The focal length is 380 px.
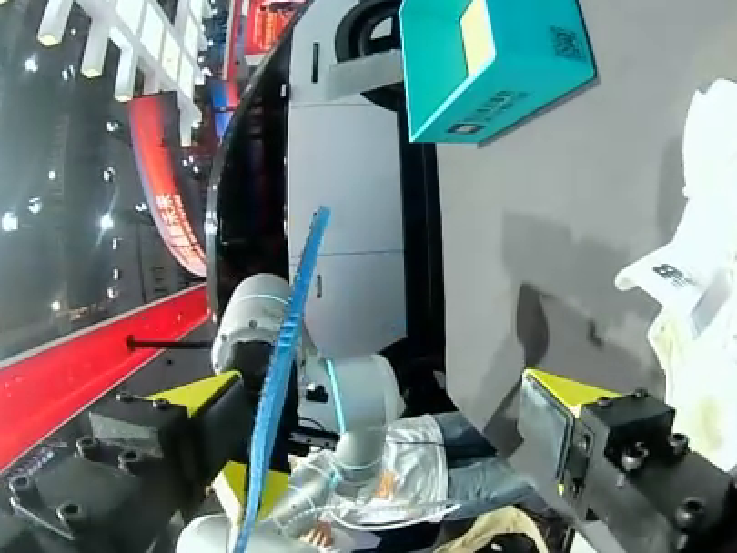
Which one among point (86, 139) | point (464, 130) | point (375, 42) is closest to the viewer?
point (464, 130)

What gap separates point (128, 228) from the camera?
6175mm

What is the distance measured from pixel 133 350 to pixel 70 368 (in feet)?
5.28

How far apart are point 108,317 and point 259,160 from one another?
5.41 metres

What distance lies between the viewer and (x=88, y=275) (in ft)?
17.62

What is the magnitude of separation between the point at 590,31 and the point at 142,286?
7.69m

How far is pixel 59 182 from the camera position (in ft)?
14.76

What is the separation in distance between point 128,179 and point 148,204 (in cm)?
67.6

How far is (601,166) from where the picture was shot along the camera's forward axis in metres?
0.37

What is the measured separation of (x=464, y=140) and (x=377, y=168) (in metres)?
2.00

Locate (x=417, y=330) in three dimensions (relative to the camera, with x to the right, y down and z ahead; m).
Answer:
(0.349, 0.387, 2.747)

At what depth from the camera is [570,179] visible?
0.43 m

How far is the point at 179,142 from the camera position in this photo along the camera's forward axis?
6.06 m

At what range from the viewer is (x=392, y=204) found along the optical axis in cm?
263.8

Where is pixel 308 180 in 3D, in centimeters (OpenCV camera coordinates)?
(-40.9, -64.0, 253.0)

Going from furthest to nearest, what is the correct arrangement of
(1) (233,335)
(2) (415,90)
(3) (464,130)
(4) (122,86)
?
1. (4) (122,86)
2. (2) (415,90)
3. (3) (464,130)
4. (1) (233,335)

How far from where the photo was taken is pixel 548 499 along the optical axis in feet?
1.65

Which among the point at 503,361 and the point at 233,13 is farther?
the point at 233,13

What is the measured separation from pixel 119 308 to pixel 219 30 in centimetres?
575.1

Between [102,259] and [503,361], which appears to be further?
[102,259]

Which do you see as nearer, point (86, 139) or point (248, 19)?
point (86, 139)

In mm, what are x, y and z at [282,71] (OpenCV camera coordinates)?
(-636, -1465, 2468)

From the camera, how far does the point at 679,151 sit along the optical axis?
0.25 m
